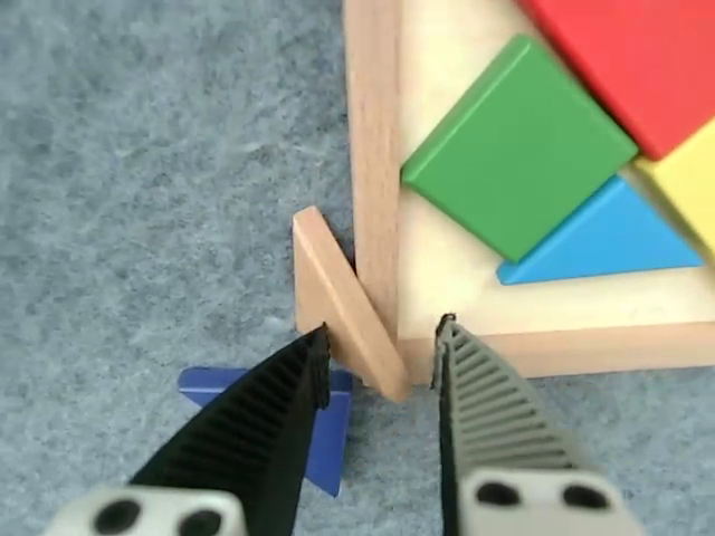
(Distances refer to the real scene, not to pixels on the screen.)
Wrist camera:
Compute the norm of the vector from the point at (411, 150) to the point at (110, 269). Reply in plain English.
Somewhere around 7.9 centimeters.

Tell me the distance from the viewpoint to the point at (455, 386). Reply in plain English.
10.0 centimeters.

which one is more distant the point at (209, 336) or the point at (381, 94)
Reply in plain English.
The point at (209, 336), I'd say.

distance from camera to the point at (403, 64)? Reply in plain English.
Maybe 10.0 centimeters.

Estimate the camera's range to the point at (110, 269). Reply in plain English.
It's 12.5 centimeters away.

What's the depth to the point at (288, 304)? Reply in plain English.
Estimated at 13.3 centimeters.

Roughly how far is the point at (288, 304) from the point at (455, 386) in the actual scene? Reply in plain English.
They're about 5.2 centimeters apart.

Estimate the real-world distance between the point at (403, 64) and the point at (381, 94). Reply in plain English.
0.9 centimeters or so.

